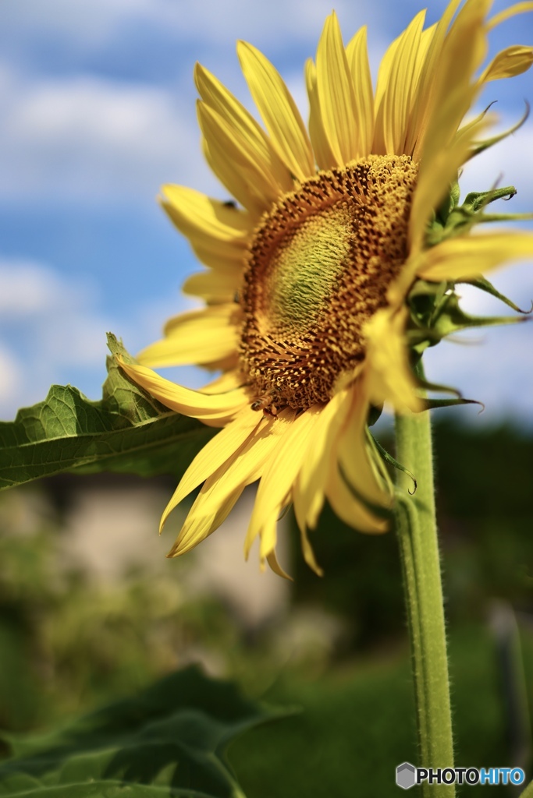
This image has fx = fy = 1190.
I need the width of the yellow petal @ x=337, y=94. No need to be exact.
Approx. 15 mm
how long is the flower disc @ x=322, y=277 actually, not in the image
No need to be exact.
Approx. 118 mm
